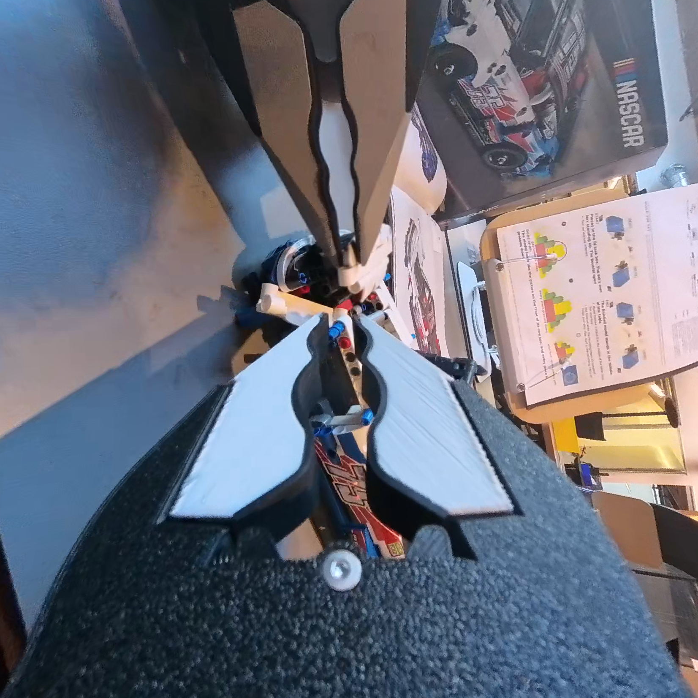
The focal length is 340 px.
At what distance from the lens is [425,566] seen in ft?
0.17

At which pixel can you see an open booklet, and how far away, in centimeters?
[417, 276], 39.7 centimeters

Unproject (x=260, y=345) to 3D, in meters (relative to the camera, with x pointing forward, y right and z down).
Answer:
(0.181, -0.047, -0.002)

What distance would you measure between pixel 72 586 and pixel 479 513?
0.226 ft

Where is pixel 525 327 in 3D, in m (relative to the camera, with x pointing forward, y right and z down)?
(0.537, 0.277, -0.034)

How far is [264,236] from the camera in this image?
7.77 inches

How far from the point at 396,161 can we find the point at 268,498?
0.468 feet

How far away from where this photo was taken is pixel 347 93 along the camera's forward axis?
13.7 cm

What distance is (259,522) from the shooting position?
2.50 inches

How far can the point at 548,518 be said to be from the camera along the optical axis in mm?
63

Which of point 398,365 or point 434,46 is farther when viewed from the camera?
point 434,46

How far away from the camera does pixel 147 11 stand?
154 mm

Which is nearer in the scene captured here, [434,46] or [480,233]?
[434,46]

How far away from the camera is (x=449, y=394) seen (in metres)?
0.09

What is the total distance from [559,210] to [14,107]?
60.4 cm

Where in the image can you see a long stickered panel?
(347, 482)

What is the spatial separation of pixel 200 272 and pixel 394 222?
210 millimetres

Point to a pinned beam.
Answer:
(350, 351)

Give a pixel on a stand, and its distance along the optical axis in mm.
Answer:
(495, 245), 526 mm

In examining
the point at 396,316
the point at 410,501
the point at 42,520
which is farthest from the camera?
the point at 396,316

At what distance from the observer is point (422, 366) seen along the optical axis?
0.10 metres
